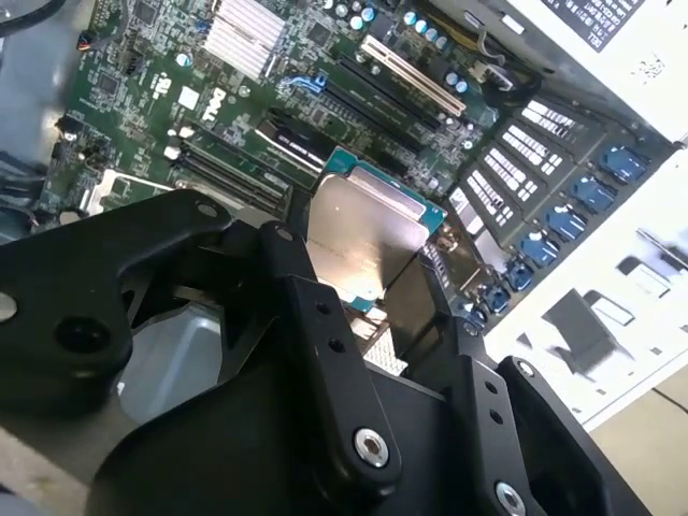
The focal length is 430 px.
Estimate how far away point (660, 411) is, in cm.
180.5
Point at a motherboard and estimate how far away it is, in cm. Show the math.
Position in the image: (228, 99)
Edges: (68, 107), (492, 107)
Size in pixels = 492 - 68 = 424 px
Actual size ~ 32.1 cm
Distance from the camera = focal length * actual size / size in pixels = 430 * 32.1 / 424 = 32.6 cm
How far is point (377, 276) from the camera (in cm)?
15.3
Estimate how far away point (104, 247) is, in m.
0.078
